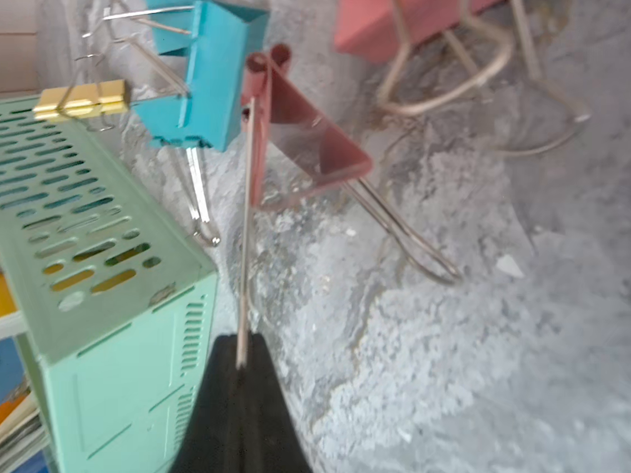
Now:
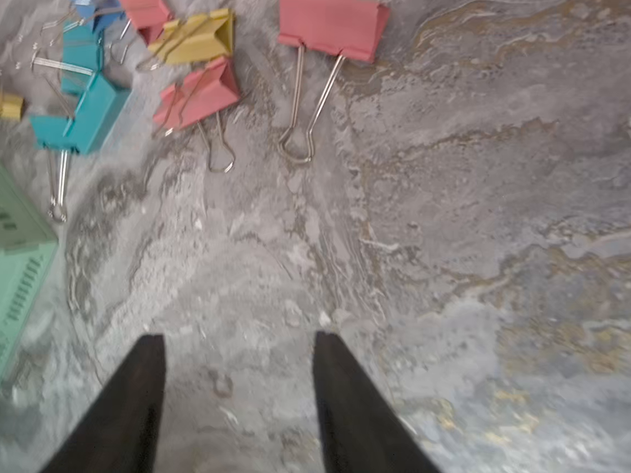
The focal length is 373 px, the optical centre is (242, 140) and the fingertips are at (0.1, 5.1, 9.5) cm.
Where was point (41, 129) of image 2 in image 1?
[153, 120]
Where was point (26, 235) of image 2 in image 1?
[174, 272]
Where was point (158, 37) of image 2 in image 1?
out of view
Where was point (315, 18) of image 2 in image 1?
out of view
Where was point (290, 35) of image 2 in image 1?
out of view
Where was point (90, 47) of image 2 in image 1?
out of view
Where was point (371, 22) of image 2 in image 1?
out of view
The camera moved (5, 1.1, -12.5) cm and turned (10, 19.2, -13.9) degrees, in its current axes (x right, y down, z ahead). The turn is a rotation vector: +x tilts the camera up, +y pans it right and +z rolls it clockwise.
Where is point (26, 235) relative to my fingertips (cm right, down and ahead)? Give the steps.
Match in image 1: (174, 272)
Lens distortion: small
Corrected for the turn = (174, 272) rotated by (-10, -19.2, 13.9) degrees = (-30, 335)
Disparity in y = 335 - 235 = 100 px
Pixels from centre = 335 - 140 = 195 px
Depth = (focal length * move down - pixels from centre * move ahead) / disparity = (373 * 1.1 - 195 * (-12.5)) / 100 = (410.3 - (-2437.5)) / 100 = 2847.8 / 100 = 28.5 cm
Right of the camera ≈ -16.4 cm
Down from the camera ≈ 6.7 cm
Offset = (right, down, depth) - fingertips = (-16.4, 6.7, 28.5) - (0.1, 5.1, 9.5) = (-16.5, 1.6, 19.0) cm
Is that point where the fingertips would close? no
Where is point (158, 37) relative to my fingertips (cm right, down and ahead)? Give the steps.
Match in image 1: out of view, so can't triangulate
Estimated depth ≈ 24.7 cm
Right of the camera ≈ -5.5 cm
Down from the camera ≈ -6.4 cm
Offset = (right, down, depth) - fingertips = (-5.5, -6.4, 24.7) - (0.1, 5.1, 9.5) = (-5.6, -11.5, 15.2) cm
Is that point where the fingertips would close? no
